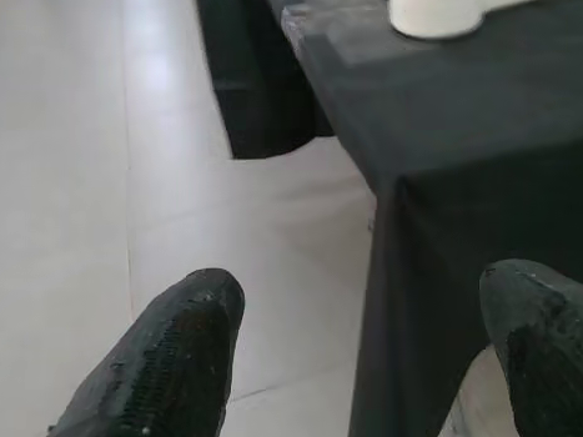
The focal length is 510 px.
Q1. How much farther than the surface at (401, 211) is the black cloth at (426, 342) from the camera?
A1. 5.1 cm

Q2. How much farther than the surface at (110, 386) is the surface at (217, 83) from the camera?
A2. 93.6 cm

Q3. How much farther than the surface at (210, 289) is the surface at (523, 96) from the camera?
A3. 16.5 cm

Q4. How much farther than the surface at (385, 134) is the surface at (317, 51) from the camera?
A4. 7.0 cm

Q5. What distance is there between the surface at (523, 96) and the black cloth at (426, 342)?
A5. 14.8 cm

